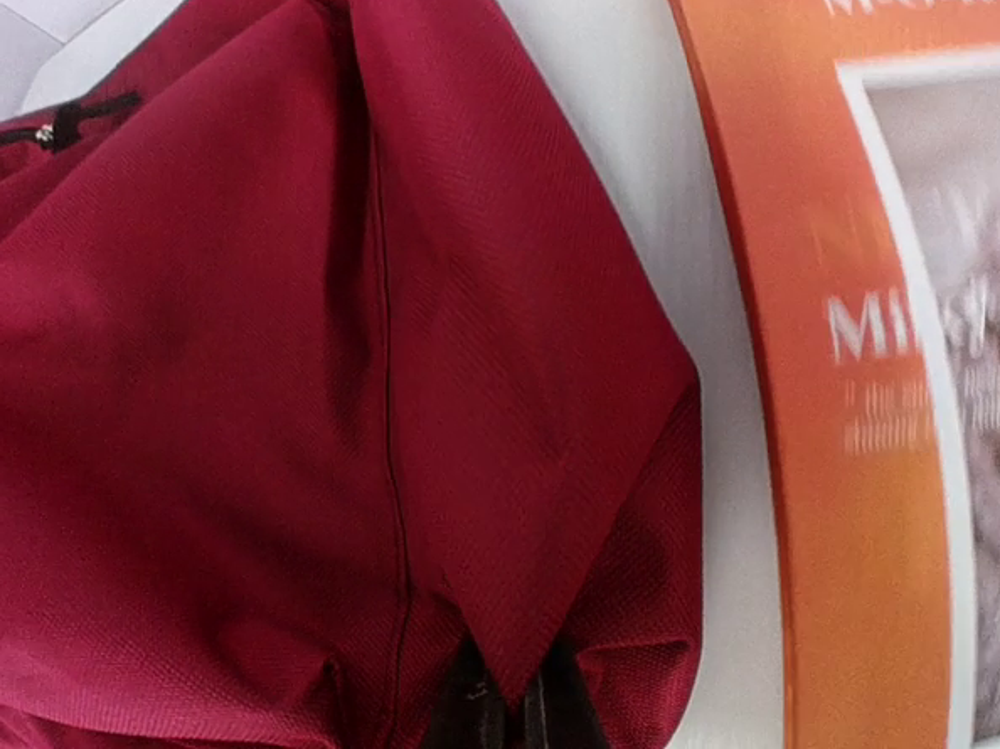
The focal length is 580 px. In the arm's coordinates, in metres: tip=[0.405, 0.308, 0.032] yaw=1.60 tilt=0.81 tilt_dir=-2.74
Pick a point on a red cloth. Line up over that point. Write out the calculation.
Red cloth: at (337, 362)
Spot straight below the gripper: (539, 636)
Error right in the picture ≈ -0.064 m
Error up in the picture ≈ 0.061 m
Picture right, in the arm's axes = (cos(yaw), sin(yaw)) = (cos(1.60), sin(1.60)) = (-0.029, 1.000)
Picture up, in the arm's axes = (-sin(yaw), cos(yaw)) = (-1.000, -0.029)
Move = error right × picture right + error up × picture up = -0.064 × (-0.029, 1.000) + 0.061 × (-1.000, -0.029) = (-0.059, -0.066) m
Goal = tip + move = (0.405, 0.308) + (-0.059, -0.066) = (0.346, 0.242) m
Length of the move = √((-0.059)² + (-0.066)²) = 0.089 m
Already lined up (within 0.02 m)? 0.089 ≥ 0.02, so no
